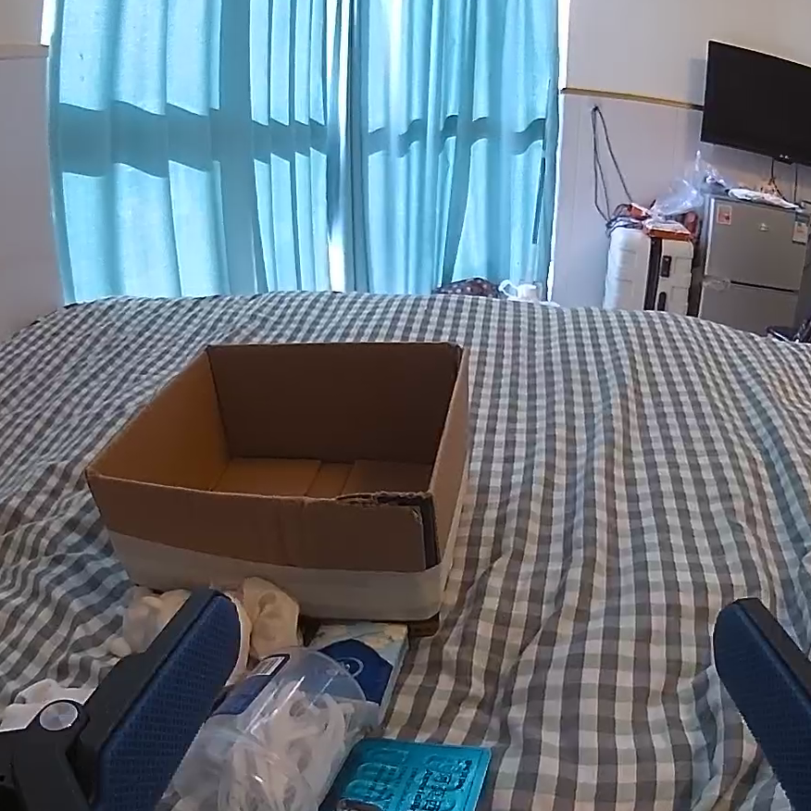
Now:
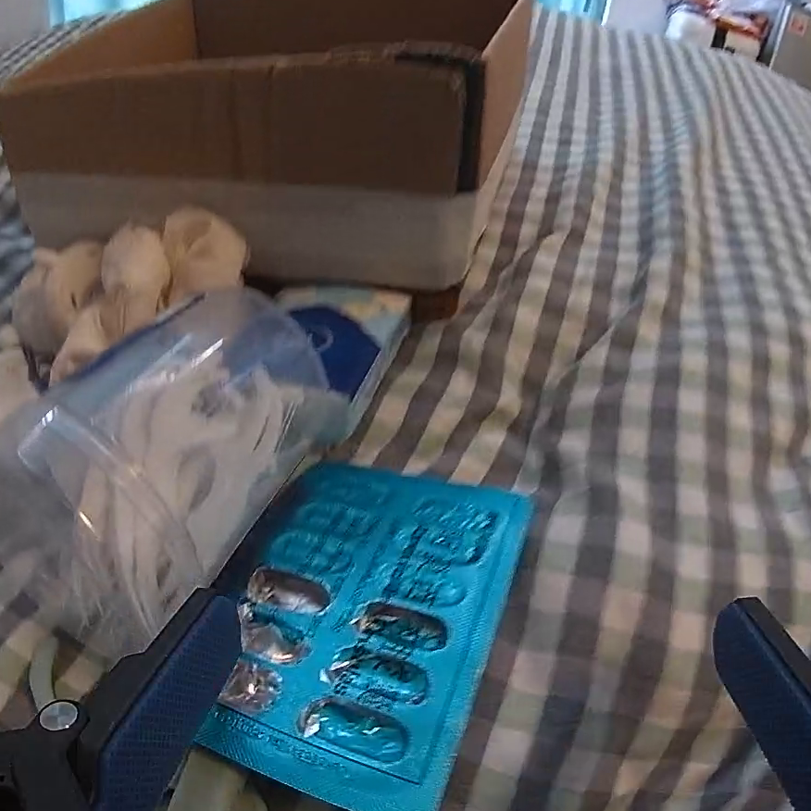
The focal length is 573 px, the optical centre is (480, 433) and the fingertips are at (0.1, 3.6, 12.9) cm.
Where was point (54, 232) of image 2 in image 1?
[147, 575]
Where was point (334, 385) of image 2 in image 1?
[368, 697]
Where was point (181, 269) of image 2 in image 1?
[259, 624]
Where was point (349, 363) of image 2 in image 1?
[375, 682]
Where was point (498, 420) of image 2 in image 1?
[471, 702]
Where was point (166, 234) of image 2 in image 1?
[245, 600]
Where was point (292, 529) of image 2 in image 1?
[357, 778]
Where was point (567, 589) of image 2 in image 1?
[511, 797]
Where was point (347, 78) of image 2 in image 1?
[350, 512]
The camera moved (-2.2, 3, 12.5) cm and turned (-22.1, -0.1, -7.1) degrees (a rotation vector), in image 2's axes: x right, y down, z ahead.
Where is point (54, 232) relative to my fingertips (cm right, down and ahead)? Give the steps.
In image 1: (147, 575)
Lens distortion: too large to triangulate
Depth ≈ 19.5 cm
Right of the camera ≈ -19.4 cm
Down from the camera ≈ -9.1 cm
From the fingertips = (right, down, depth) - fingertips = (-19.4, -9.1, 19.5) - (0.1, 3.6, 12.9) = (-19.5, -12.7, 6.6) cm
Between the fingers? no
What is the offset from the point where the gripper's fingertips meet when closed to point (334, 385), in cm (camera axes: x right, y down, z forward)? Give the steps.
In image 1: (368, 697)
Lens distortion: too large to triangulate
Depth ≈ 16.5 cm
Right of the camera = (x - centre x) × depth / focal length = (334 - 480) × 16.5 / 573 = -4.2 cm
Down from the camera = (y - centre y) × depth / focal length = (385 - 433) × 16.5 / 573 = -1.4 cm
From the fingertips = (right, down, depth) - fingertips = (-4.2, -1.4, 16.5) - (0.1, 3.6, 12.9) = (-4.3, -5.0, 3.6) cm
Between the fingers? no
